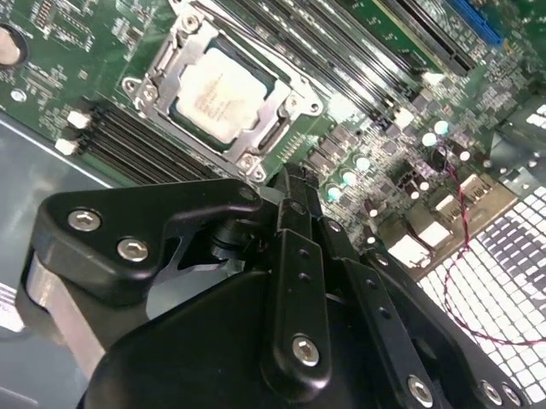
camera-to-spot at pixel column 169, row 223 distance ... 0.08 m
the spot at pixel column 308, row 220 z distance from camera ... 0.12 m
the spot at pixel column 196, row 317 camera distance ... 0.07 m
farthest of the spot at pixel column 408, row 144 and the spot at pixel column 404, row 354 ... the spot at pixel column 408, row 144
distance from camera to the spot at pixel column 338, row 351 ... 0.07 m
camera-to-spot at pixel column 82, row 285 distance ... 0.07 m
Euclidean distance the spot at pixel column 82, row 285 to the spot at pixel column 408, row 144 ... 0.20 m
